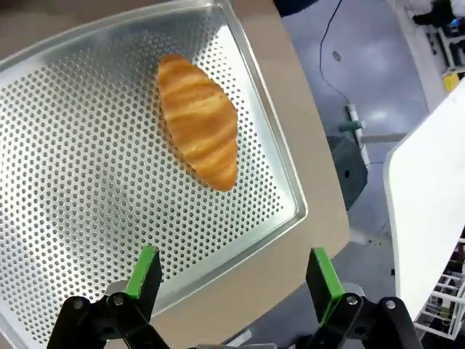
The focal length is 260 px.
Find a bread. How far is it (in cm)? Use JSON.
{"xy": [197, 131], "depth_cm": 22.9}
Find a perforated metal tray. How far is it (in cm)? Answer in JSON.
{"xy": [73, 182], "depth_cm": 21.9}
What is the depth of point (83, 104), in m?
0.219
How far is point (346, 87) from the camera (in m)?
1.669
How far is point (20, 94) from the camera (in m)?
0.187
